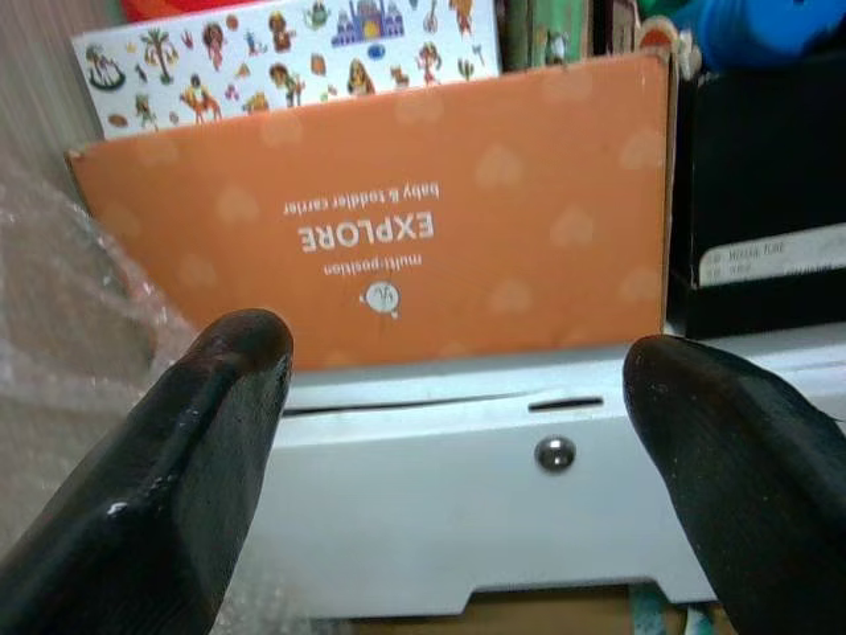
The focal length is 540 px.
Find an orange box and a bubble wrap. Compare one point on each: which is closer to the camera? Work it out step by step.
Orange box: pixel (480, 217), depth ≈ 24.8 cm
Bubble wrap: pixel (93, 334), depth ≈ 22.3 cm
Compare the depths: 22.3 < 24.8
Closer: bubble wrap
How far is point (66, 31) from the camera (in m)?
0.260
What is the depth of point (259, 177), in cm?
24.7
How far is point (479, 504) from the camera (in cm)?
30.2
